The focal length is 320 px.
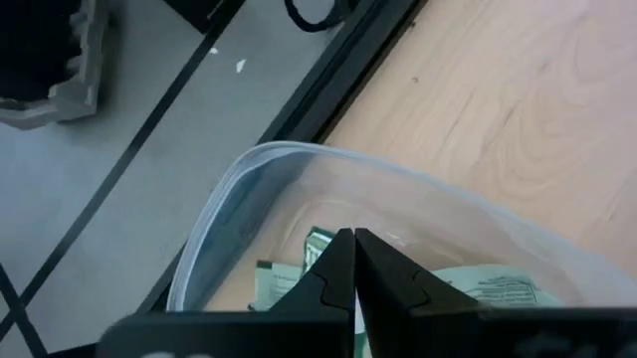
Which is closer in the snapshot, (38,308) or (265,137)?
(265,137)

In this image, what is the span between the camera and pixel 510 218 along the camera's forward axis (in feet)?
0.431

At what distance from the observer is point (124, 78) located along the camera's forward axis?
4.979 feet

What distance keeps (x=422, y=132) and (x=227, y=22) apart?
4.822 feet

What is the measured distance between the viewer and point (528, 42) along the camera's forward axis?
144mm

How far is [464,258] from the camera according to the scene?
13.4cm

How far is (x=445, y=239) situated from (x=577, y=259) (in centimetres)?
4.8

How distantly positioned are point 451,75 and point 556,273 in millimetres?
95

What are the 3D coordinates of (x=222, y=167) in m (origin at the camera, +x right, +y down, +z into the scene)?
(-0.377, -0.055, 1.231)

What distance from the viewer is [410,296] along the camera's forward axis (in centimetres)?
6.2

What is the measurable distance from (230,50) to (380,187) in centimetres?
137.2

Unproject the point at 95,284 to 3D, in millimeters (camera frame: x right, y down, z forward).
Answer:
(-928, 422, 1307)

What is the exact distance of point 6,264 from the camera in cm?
151.5

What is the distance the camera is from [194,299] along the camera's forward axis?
0.147m

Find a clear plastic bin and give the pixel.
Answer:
(261, 165)

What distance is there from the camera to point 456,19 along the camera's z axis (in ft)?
0.515

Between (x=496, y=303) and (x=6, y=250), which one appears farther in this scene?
(x=6, y=250)

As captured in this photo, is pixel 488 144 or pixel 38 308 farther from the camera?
pixel 38 308
